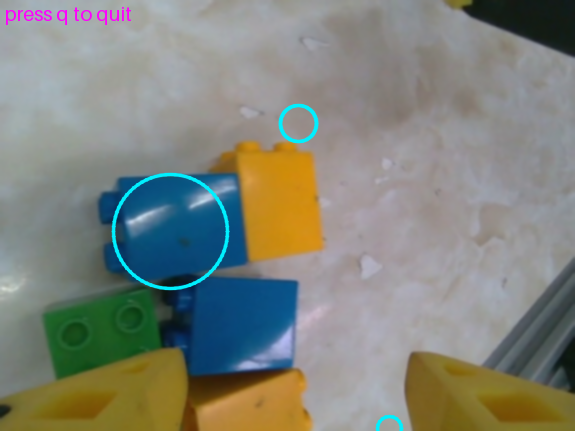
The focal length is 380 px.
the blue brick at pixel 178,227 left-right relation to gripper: left
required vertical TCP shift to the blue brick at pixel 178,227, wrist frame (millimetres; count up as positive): +20
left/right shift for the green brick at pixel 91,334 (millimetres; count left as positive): +63
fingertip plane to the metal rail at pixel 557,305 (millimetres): 167
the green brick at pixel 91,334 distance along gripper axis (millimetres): 21
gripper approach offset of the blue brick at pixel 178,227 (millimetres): 39
